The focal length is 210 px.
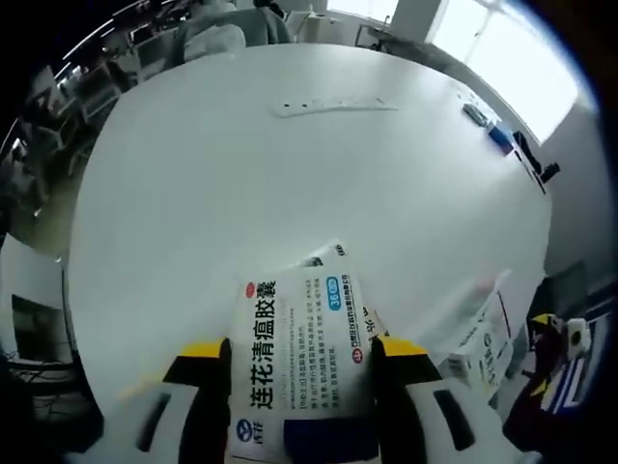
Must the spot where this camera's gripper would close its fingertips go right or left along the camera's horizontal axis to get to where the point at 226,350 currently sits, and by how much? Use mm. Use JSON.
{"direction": "left", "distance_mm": 39}

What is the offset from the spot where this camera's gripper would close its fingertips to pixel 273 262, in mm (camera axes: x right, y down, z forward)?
(-28, -36, 62)

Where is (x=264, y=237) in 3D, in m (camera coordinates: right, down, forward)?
(-0.041, -0.009, 0.194)

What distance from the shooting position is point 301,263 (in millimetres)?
188

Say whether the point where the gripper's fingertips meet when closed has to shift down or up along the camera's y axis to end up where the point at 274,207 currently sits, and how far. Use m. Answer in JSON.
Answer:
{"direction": "up", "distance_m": 0.092}

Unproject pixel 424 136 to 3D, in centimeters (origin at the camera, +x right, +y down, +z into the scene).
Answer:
(23.0, -21.5, 30.6)

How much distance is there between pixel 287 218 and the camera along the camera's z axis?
204 mm

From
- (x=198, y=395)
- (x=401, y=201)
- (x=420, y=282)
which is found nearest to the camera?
(x=198, y=395)

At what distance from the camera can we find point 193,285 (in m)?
0.169

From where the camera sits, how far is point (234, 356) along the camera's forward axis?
9.6 centimetres

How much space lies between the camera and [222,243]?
0.612 ft

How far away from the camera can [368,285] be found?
0.547 ft

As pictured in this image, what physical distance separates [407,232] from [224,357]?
21.9 centimetres

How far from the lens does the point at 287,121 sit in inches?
10.36

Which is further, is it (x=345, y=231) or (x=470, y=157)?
(x=470, y=157)

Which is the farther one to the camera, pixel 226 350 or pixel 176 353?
pixel 176 353

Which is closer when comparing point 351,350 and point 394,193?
point 351,350

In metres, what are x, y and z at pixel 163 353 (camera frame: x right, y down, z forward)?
(-0.138, 0.102, 0.140)

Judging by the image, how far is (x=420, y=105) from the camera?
0.369 m

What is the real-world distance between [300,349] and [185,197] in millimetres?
201

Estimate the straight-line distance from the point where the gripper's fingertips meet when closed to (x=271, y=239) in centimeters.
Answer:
9.6

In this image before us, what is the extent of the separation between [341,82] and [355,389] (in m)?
0.516

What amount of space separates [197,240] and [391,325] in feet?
0.651

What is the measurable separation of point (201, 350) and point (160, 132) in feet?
1.142

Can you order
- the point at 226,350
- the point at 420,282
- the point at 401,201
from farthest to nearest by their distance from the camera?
the point at 401,201 > the point at 420,282 > the point at 226,350

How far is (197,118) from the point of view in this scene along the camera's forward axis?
0.831 ft

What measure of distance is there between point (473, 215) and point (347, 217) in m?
0.239
